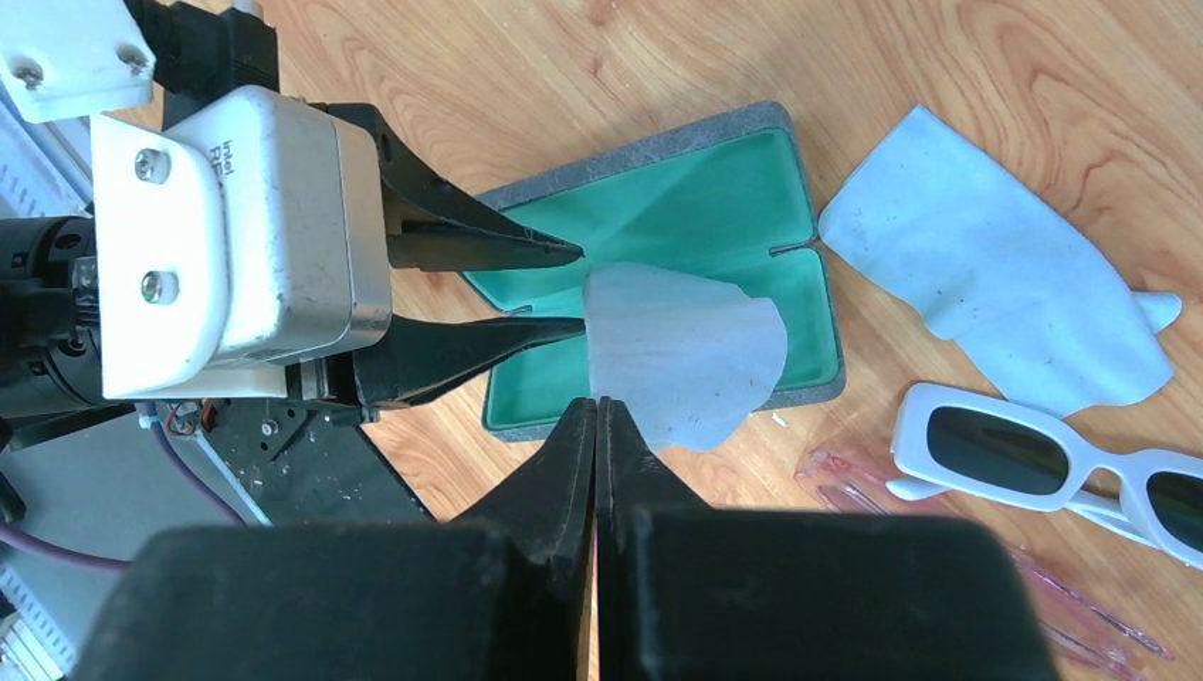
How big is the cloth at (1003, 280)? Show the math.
Real size ≈ 13.7 cm
Endpoints: (856, 170), (1152, 392)
Size in pixels = √((1152 − 856)² + (392 − 170)²) = 370 px
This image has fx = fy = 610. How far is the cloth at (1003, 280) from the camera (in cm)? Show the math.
Distance from the camera = focal length × real size ÷ size in pixels = 610 × 13.7 ÷ 370 = 22.6 cm
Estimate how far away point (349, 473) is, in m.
0.397
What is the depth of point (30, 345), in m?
0.144
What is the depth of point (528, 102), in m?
0.297
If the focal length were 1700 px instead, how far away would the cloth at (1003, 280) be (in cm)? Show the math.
Distance from the camera = focal length × real size ÷ size in pixels = 1700 × 13.7 ÷ 370 = 62.9 cm
